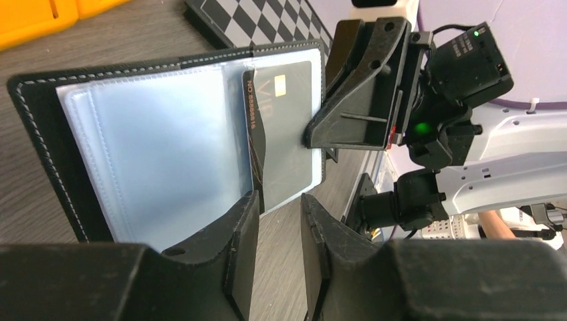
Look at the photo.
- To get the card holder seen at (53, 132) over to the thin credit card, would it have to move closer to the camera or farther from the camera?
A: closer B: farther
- B
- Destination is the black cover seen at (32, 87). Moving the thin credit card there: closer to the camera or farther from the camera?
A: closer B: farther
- A
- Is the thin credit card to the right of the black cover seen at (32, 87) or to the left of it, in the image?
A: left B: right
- B
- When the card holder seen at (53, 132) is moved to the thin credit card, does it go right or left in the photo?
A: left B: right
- B
